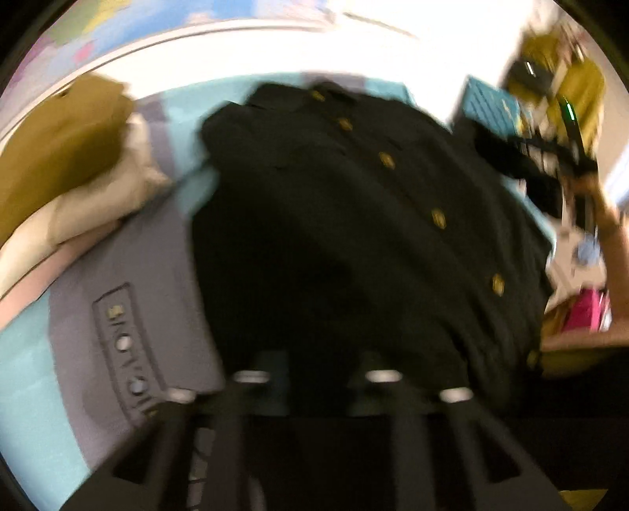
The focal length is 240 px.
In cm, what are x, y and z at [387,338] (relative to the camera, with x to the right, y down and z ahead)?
(4.6, 4.4, 14.6)

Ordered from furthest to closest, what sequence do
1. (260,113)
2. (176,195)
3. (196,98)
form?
1. (196,98)
2. (260,113)
3. (176,195)

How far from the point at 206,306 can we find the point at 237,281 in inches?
1.08

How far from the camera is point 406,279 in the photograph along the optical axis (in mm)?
160

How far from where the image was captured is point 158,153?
22.5 centimetres

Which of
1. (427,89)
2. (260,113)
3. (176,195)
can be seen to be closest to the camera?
(176,195)

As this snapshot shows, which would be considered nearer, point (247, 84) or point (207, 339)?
point (207, 339)

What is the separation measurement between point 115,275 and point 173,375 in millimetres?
92

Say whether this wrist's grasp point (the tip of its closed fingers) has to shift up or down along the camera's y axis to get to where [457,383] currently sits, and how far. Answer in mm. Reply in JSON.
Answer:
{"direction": "down", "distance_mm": 44}

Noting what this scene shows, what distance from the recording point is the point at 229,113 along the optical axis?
0.747 feet

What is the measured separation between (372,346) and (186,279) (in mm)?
134

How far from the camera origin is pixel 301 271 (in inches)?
6.44

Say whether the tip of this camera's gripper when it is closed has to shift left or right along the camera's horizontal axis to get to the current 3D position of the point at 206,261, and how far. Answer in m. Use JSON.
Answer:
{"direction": "left", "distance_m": 0.078}

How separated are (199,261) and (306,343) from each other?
0.096m

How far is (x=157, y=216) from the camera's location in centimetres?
17.6

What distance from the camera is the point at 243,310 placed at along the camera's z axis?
0.151m

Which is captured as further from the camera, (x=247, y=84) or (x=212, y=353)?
(x=247, y=84)

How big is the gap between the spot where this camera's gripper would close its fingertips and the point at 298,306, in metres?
0.029

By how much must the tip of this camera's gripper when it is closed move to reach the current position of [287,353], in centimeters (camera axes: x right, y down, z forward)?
(-1.6, 1.6, 1.1)

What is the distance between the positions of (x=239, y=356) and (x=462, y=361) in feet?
0.500

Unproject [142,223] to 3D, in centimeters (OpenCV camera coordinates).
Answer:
(-15.1, -4.0, 17.0)

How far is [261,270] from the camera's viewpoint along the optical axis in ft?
0.540

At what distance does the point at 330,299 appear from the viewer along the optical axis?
0.157 metres

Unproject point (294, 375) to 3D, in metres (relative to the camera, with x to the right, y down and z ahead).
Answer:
(-0.012, 0.064, 0.136)

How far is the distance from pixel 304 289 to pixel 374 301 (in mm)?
47

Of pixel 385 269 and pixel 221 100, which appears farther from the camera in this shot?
pixel 221 100

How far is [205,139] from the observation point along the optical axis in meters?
0.206
